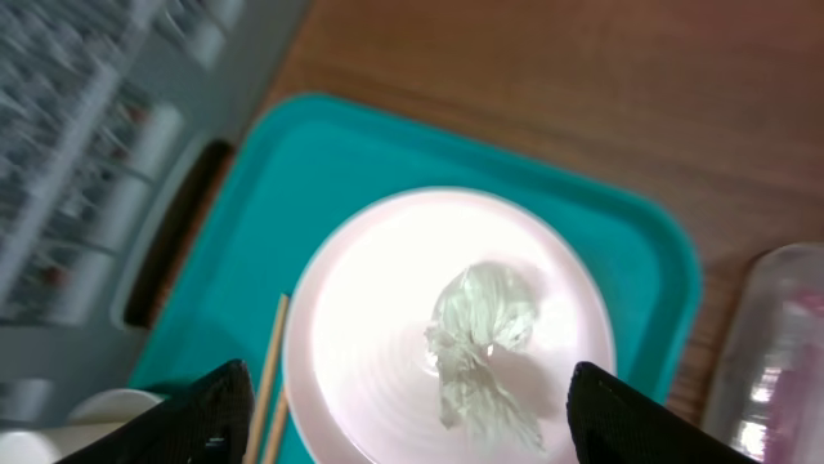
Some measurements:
gripper pushed 80 mm where it points... still short of the white round plate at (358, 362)?
Answer: yes
I need the distance from the fingertips to the white tissue. Measure in mm. Digits only.
Answer: 156
how far is the thin wooden stick at (271, 366) away from the gripper tips
Measure in mm. Digits only.
Answer: 209
To get my fingers lined up with the white round plate, which way and how far do I move sideways? Measure in mm.
Answer: left 31
